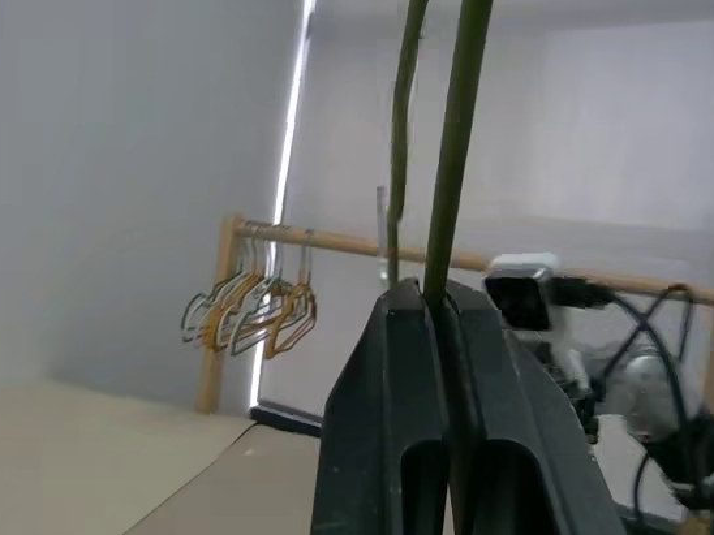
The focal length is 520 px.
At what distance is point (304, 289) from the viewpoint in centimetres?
85.3

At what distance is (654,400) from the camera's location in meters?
0.365

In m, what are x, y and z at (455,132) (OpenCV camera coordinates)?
(0.014, -0.019, 0.073)

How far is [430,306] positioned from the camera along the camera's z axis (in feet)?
0.275

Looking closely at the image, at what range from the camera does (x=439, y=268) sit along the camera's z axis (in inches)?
3.33

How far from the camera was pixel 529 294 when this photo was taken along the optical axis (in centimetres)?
32.8

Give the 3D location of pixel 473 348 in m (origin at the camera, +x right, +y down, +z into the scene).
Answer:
(0.016, 0.011, 0.070)

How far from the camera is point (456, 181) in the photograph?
3.09 inches

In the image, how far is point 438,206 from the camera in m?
0.081

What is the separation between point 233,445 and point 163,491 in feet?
0.566

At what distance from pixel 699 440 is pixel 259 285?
64.0 cm

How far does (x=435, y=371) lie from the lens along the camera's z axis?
0.068 metres

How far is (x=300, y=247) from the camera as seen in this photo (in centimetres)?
85.6

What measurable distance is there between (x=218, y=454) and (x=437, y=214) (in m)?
0.700

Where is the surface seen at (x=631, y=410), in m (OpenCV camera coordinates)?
(0.202, 0.106, 0.368)
